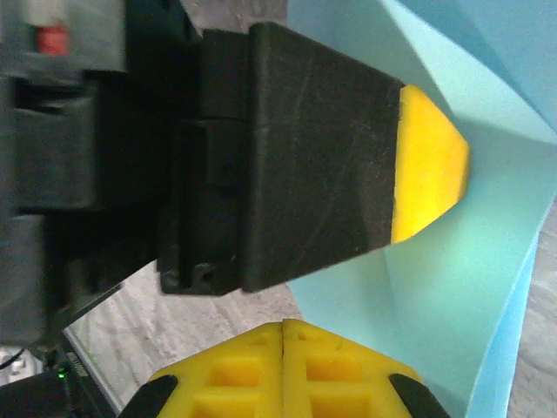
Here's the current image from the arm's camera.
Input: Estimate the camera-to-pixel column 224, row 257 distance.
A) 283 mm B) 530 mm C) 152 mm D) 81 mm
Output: D
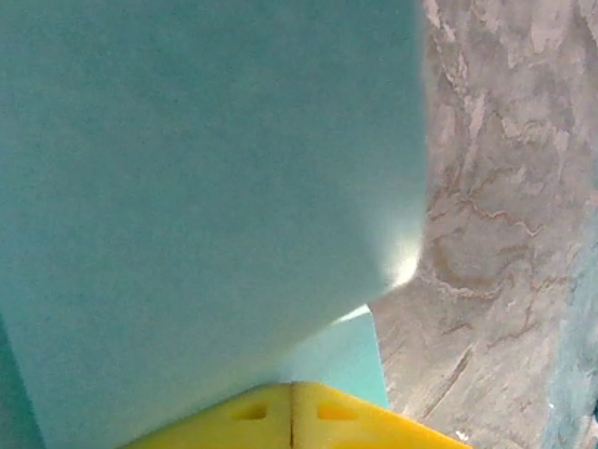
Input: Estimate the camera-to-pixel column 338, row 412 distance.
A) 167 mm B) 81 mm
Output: B
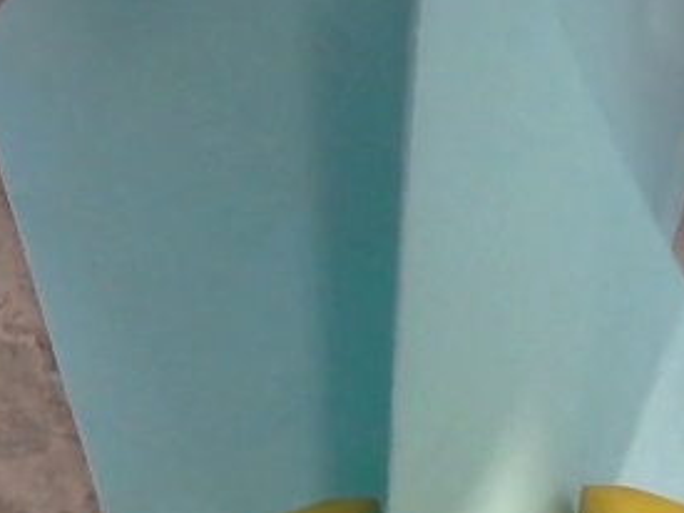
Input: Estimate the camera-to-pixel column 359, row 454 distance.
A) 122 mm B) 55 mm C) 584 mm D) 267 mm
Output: A
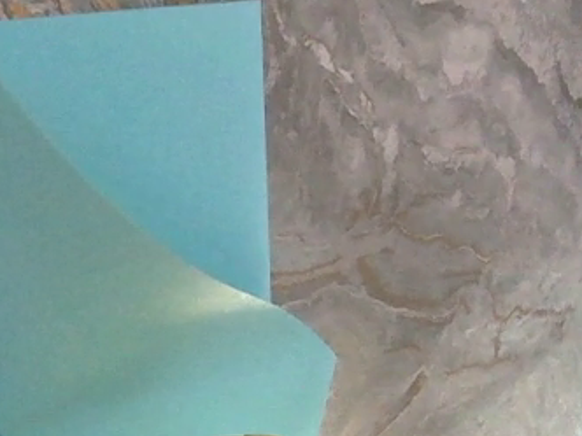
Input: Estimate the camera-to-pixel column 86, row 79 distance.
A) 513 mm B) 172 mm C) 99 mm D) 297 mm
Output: C
